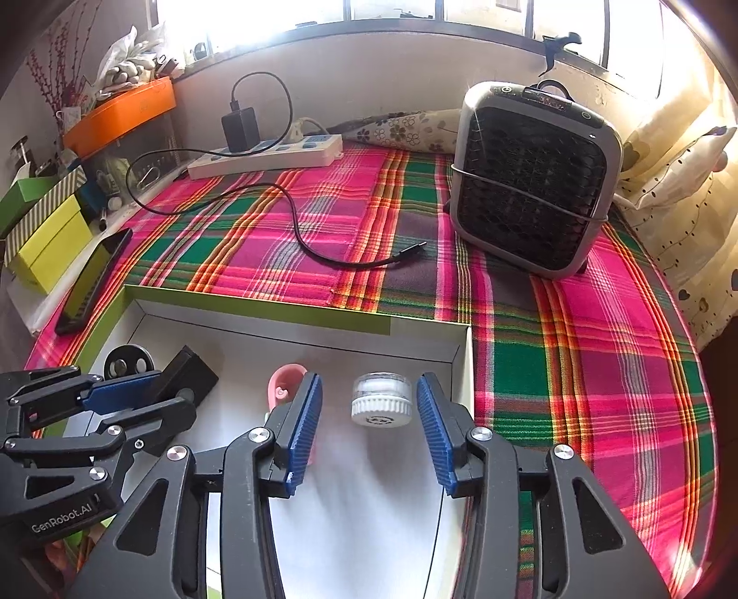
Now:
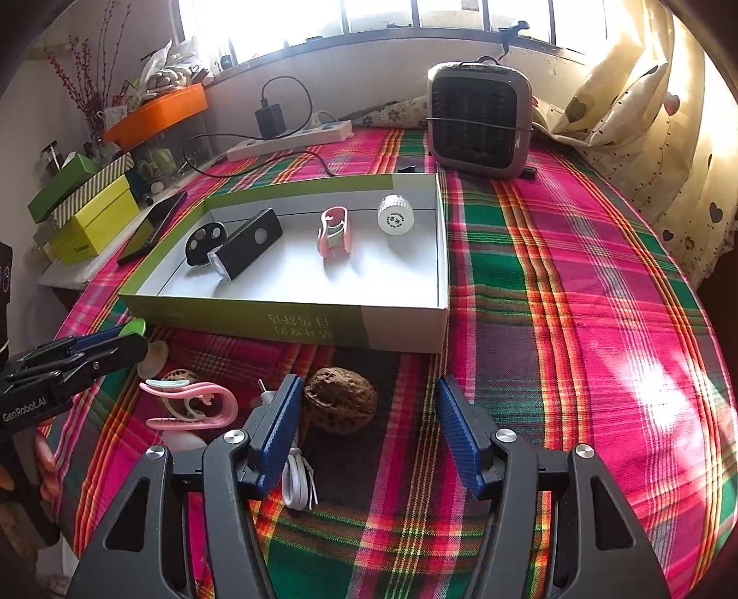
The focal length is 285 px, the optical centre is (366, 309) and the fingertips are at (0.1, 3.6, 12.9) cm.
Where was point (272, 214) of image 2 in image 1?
[197, 364]
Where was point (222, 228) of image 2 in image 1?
[148, 359]
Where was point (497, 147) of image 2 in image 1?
[555, 237]
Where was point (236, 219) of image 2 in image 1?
[172, 318]
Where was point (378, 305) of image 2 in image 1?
out of view
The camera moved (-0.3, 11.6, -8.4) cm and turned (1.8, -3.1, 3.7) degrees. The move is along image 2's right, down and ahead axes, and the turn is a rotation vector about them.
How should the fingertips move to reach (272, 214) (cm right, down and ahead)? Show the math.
In image 1: (197, 364)
Lens distortion: too large to triangulate
Depth by eye ≈ 21.9 cm
Right of the camera ≈ -7.9 cm
Down from the camera ≈ -7.9 cm
Offset = (right, down, depth) − fingertips = (-7.9, -7.9, 21.9) − (0.1, 3.6, 12.9) = (-8.0, -11.5, 9.0) cm
Between the fingers? no
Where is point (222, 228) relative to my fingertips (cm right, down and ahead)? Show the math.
In image 1: (148, 359)
Lens distortion: too large to triangulate
Depth by eye ≈ 22.4 cm
Right of the camera ≈ -12.9 cm
Down from the camera ≈ -7.3 cm
Offset = (right, down, depth) − fingertips = (-12.9, -7.3, 22.4) − (0.1, 3.6, 12.9) = (-13.0, -10.9, 9.5) cm
Between the fingers? no
